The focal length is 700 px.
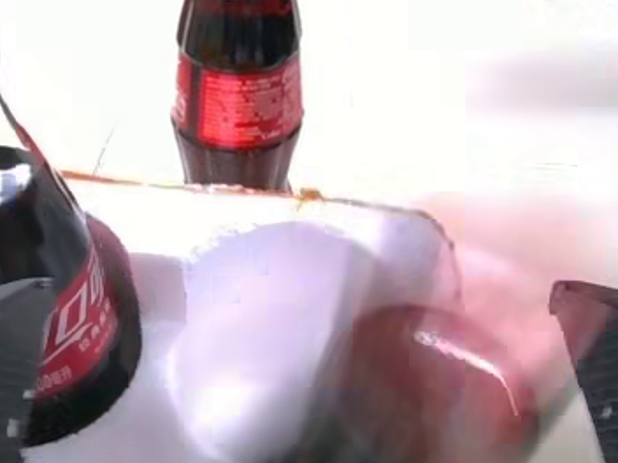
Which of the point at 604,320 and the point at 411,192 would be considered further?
the point at 411,192

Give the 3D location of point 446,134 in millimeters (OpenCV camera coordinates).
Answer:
(78, -55, 404)

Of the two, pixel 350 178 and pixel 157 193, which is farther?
pixel 350 178

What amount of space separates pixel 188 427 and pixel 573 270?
217 mm

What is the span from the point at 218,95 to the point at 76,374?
0.396 feet

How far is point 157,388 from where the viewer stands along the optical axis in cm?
20.0

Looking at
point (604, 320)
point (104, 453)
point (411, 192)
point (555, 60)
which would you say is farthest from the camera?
point (555, 60)

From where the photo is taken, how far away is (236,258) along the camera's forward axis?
0.211 metres

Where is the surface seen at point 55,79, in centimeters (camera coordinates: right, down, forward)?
(-14.8, -8.9, 39.5)

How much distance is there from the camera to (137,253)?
0.204 metres

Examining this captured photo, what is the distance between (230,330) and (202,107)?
9.5 centimetres

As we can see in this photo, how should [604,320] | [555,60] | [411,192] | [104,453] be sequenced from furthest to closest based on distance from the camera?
[555,60] > [411,192] > [104,453] > [604,320]

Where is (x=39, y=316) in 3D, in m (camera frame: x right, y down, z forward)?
(-0.038, 0.012, 0.094)

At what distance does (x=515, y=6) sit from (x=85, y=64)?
30.7 centimetres

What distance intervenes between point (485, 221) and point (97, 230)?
0.223 metres

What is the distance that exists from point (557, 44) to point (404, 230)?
0.329m

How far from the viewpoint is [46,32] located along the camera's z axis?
425 mm

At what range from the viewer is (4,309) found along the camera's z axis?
0.083 meters

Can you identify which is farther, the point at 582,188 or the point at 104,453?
the point at 582,188

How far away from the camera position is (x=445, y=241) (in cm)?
21.1

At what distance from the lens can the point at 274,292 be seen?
0.207m

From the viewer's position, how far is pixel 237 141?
0.873 feet

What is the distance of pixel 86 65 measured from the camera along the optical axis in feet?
1.336
